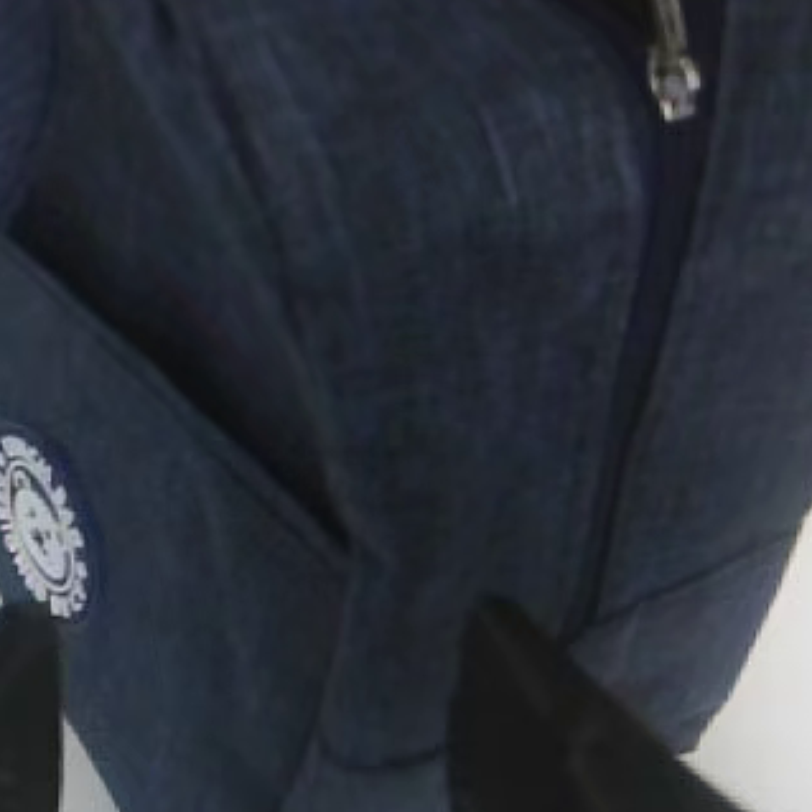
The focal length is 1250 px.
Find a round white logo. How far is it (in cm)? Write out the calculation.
Position in the image: (36, 515)
Endpoints: (5, 436), (73, 617)
Span in the image = √((73 − 5)² + (617 − 436)²) = 193 px
Physical span ≈ 3.5 cm
Depth = focal length × physical span / span in the image = 1250 × 3.5 / 193 = 22.7 cm
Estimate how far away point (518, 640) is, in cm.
10.6
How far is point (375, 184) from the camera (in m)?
0.129
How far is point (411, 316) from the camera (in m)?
0.132
